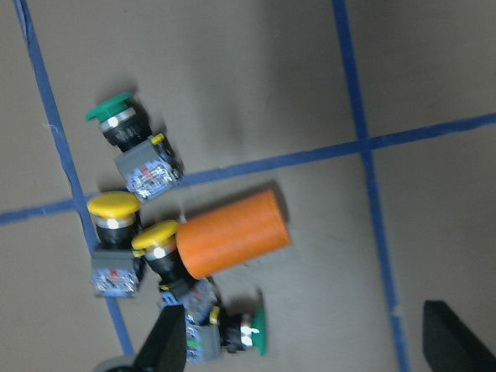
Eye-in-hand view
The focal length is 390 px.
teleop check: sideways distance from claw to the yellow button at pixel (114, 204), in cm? 13.2 cm left
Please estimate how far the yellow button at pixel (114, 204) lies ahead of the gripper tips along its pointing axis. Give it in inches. 5.3 in
